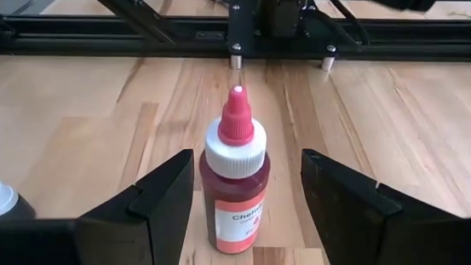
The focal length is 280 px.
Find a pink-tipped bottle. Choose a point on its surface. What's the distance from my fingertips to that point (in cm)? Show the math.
Where the fingertips would meet: at (252, 160), depth ~ 10.9 cm
Pink-tipped bottle: at (233, 161), depth ~ 11.7 cm
Ahead = object depth - fingertip depth = 11.7 - 10.9 = 0.8 cm
Right of the fingertips ~ -0.7 cm
Down from the fingertips ~ 0.2 cm
Straight-line distance = sqrt(ahead**2 + right**2 + down**2) = sqrt(0.8**2 + (-0.7)**2 + 0.2**2) = 1.1 cm
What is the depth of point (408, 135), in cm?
25.3
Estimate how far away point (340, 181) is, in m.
0.076
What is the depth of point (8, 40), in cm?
34.4
